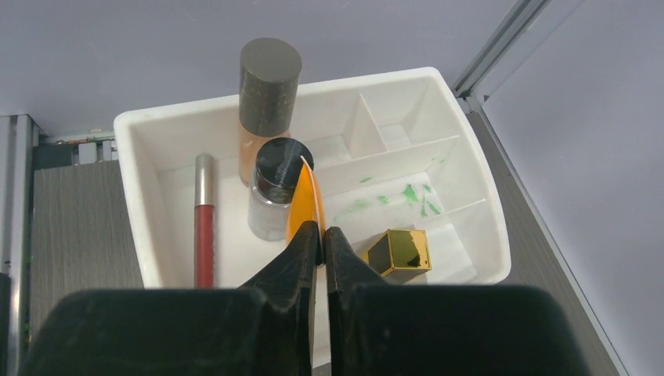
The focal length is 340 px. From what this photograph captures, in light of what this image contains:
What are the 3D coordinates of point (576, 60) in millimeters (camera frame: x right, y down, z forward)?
(362, -191, 488)

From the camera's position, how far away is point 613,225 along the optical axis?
1.575 ft

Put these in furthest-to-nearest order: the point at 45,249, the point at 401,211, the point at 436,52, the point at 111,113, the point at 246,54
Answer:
the point at 436,52
the point at 111,113
the point at 45,249
the point at 401,211
the point at 246,54

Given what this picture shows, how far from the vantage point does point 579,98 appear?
49.2 cm

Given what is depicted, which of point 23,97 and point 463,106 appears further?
point 463,106

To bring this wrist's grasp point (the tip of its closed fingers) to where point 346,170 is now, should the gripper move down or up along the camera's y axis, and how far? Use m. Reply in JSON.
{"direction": "up", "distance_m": 0.033}

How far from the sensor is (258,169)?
6.58 inches

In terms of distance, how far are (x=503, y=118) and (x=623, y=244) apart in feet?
0.90

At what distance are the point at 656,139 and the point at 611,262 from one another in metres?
0.18

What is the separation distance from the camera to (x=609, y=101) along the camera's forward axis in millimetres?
458

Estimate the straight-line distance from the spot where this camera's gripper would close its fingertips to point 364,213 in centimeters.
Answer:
12.3

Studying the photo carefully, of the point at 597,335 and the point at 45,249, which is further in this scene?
the point at 597,335

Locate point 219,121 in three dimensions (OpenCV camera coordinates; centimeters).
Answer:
(-7.1, -4.6, 22.0)

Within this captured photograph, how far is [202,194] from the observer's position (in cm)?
23.5

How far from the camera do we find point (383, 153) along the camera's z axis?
0.23 metres

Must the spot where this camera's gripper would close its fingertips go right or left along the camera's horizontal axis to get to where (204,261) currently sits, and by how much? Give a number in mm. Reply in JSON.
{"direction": "left", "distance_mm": 77}

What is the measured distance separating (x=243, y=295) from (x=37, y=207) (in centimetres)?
50.9

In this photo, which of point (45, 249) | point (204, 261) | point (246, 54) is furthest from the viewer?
point (45, 249)

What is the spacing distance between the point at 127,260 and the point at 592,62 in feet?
2.20

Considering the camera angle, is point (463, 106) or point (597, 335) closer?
point (597, 335)

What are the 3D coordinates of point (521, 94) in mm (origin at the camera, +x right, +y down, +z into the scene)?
(334, -168, 578)

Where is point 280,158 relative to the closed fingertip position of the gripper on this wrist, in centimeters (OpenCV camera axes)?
(-2.1, -3.5, 2.1)

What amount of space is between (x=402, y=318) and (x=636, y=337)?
2.140 ft

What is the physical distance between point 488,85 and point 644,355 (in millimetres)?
484

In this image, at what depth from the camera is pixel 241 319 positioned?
1.28 inches

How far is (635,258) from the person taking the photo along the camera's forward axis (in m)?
0.46

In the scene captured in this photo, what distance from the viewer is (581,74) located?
0.48m
